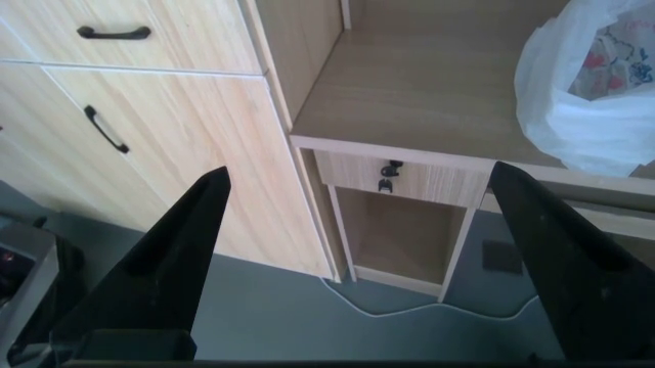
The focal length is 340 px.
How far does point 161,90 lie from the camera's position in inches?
21.31

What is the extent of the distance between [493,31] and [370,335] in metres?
0.828

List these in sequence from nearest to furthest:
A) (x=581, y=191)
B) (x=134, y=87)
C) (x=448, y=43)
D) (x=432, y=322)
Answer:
(x=581, y=191) < (x=134, y=87) < (x=448, y=43) < (x=432, y=322)

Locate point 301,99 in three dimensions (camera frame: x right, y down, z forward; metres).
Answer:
(-0.040, -0.151, 0.560)

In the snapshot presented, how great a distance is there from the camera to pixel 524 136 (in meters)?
0.462

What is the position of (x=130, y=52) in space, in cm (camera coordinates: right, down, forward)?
(-29.0, -20.5, 49.4)

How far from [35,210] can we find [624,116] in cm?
181.5

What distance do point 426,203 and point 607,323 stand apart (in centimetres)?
102.1

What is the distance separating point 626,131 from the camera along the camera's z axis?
354 mm

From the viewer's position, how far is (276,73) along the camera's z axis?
468mm

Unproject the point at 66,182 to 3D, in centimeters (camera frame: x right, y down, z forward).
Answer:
(-78.6, -2.2, 100.4)

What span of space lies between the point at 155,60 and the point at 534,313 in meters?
1.115

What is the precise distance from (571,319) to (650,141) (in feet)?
1.307

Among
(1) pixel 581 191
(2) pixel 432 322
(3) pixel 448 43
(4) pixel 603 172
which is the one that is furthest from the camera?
(2) pixel 432 322

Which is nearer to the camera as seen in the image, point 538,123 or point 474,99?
point 538,123

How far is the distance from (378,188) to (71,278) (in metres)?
1.133

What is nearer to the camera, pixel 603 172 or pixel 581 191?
pixel 603 172

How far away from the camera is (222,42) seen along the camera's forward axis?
0.433 meters

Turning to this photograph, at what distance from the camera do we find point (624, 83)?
18.68 inches

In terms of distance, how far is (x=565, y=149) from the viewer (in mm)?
393

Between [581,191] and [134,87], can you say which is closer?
[581,191]

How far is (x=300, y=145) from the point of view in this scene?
0.542 metres

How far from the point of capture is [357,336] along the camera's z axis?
3.200 ft
